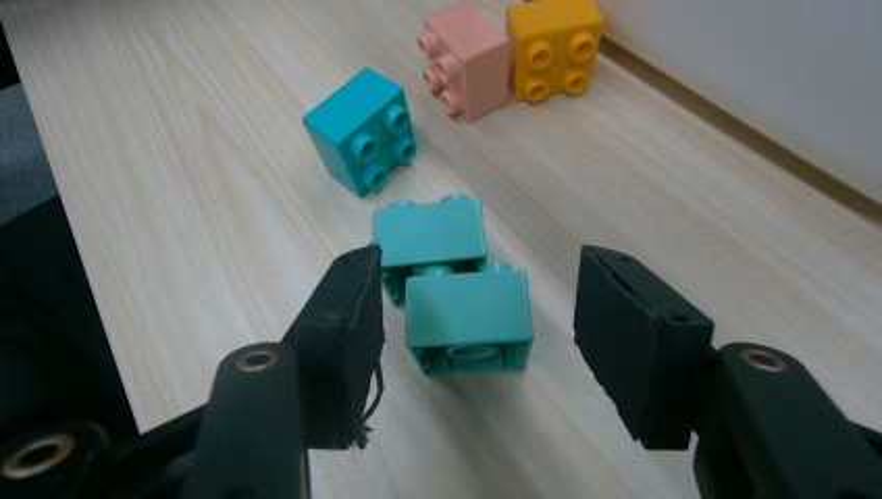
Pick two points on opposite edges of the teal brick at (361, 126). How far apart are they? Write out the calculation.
Real size: about 3.3 cm
Edges: (335, 94), (394, 167)
Size in the image = sqrt((394 - 335)^2 + (167 - 94)^2) = 94 px
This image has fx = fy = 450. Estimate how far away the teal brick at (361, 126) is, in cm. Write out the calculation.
Distance = focal length * real size / size in the image = 450 * 3.3 / 94 = 15.8 cm
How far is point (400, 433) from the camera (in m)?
0.130
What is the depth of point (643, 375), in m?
0.072
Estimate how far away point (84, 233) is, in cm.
17.9
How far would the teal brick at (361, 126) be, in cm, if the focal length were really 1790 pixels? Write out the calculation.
Distance = focal length * real size / size in the image = 1790 * 3.3 / 94 = 62.8 cm
